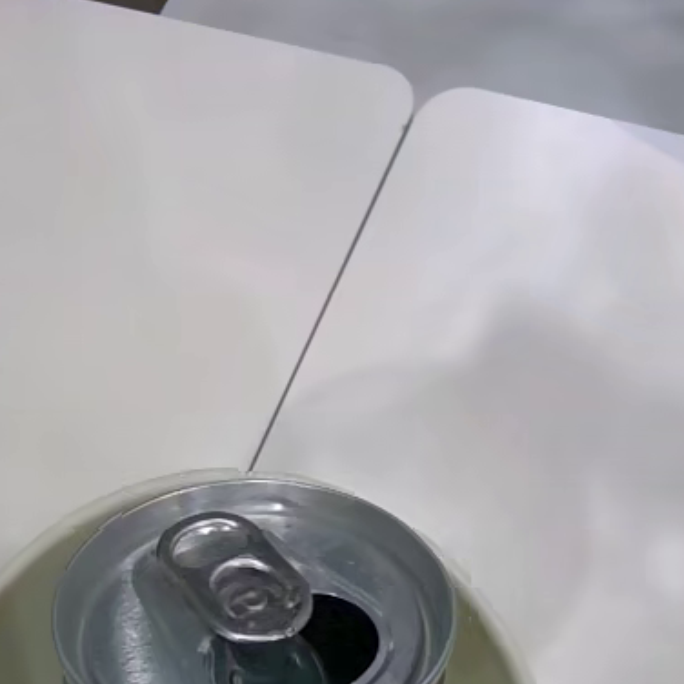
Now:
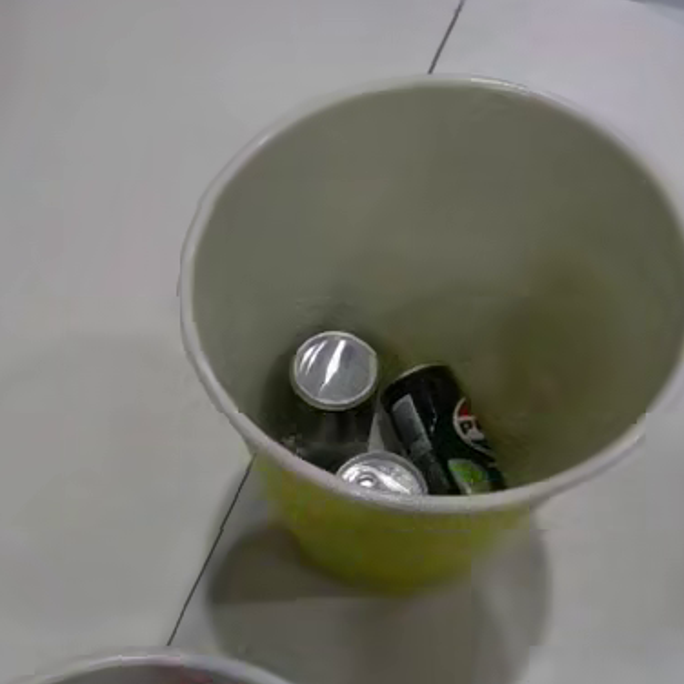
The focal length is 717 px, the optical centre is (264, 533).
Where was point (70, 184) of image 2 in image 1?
out of view
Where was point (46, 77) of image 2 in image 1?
out of view
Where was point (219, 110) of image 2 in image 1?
[124, 257]
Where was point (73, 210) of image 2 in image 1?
out of view
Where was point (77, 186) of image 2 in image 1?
out of view
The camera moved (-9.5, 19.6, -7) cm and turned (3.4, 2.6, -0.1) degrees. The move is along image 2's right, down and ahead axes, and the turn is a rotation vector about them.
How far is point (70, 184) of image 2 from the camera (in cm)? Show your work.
In image 1: out of view, so can't triangulate
Depth by eye ≈ 62.6 cm
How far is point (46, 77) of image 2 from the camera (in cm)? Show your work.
In image 1: out of view, so can't triangulate
Depth by eye ≈ 67.8 cm
